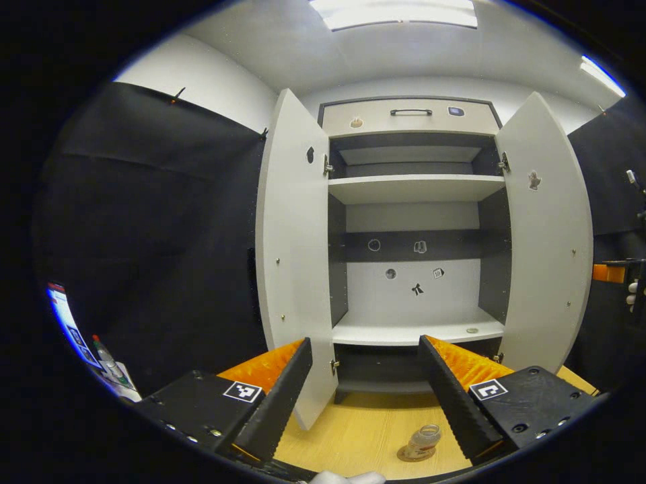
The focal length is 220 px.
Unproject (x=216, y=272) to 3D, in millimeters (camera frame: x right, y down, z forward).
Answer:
(-506, 154, 922)

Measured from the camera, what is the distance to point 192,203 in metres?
0.81

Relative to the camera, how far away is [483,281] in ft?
1.85

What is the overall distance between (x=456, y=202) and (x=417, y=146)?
263 mm

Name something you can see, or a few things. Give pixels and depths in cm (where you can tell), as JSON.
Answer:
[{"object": "table", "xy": [352, 429]}, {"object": "cabinet", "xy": [416, 188], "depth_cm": 51.7}, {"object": "coaster", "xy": [404, 456]}]

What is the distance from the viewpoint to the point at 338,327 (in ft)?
1.90

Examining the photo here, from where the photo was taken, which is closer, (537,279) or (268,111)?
(537,279)

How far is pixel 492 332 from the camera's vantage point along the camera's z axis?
374 millimetres

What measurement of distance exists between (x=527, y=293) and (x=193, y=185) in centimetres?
119.3

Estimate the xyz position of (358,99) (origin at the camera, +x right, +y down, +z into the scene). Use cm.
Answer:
(7.3, -46.9, 49.9)

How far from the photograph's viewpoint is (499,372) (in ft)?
0.20

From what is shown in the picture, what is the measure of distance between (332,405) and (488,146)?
3.368 ft

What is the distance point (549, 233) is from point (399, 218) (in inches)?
19.34

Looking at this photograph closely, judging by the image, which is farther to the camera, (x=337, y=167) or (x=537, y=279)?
(x=337, y=167)

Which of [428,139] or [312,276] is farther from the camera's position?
[428,139]

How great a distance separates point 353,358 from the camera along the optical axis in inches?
26.26

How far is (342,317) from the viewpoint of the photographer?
0.67 metres

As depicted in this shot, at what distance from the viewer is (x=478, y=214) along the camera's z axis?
0.60 metres
